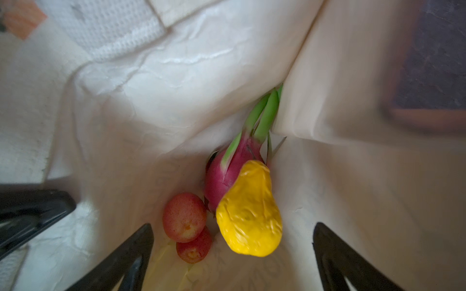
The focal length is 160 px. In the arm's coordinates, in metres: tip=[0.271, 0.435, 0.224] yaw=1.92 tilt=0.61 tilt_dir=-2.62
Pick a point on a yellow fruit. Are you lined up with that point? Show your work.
Yellow fruit: at (249, 216)
Spot straight below the gripper: (235, 208)
Gap right in the image: about 0.012 m
Gap up in the image: about -0.006 m
Image right, in the arm's axes = (cos(yaw), sin(yaw)) = (cos(1.92), sin(1.92)) = (-0.342, 0.940)
Image up, in the arm's axes = (-sin(yaw), cos(yaw)) = (-0.940, -0.342)
Move = gap right * image right + gap up * image up = 0.012 * (-0.342, 0.940) + (-0.006) * (-0.940, -0.342) = (0.002, 0.013) m
Goal = tip + move = (0.271, 0.435) + (0.002, 0.013) = (0.273, 0.448) m
Distance to move = sqrt(0.002^2 + 0.013^2) = 0.013 m
Lined up (within 0.02 m)? 0.013 < 0.02, so yes
